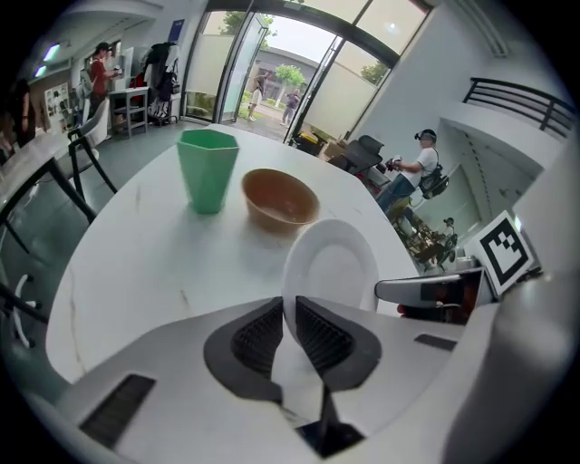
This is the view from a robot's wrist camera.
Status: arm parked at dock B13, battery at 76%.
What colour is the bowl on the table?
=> Brown
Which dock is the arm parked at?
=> Dock B13
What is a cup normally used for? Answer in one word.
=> Drinking
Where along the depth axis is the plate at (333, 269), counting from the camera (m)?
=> Looks like 0.131 m.
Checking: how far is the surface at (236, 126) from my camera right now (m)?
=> Depth: 2.515 m.
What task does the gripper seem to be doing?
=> It seems to be picking up or placing a white plate on the table.
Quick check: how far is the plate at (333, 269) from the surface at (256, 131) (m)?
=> Straight line: 3.498 m.
